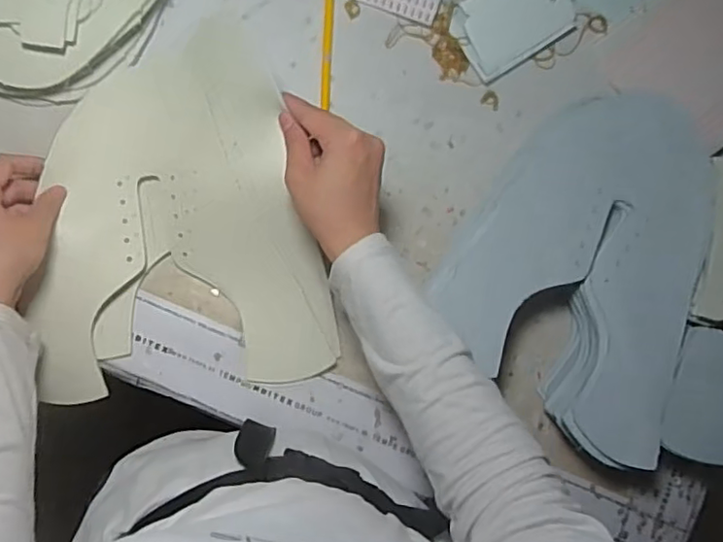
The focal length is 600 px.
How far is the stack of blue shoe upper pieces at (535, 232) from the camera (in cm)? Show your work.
Edges: (617, 94), (617, 468)
True size ≈ 31.9 cm
Apparent size = 468 − 94 = 374 px
Depth = focal length × true size / apparent size = 600 × 31.9 / 374 = 51.2 cm
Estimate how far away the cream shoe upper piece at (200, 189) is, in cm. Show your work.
Edges: (248, 38), (248, 379)
True size ≈ 27.5 cm
Apparent size = 379 − 38 = 341 px
Depth = focal length × true size / apparent size = 600 × 27.5 / 341 = 48.4 cm
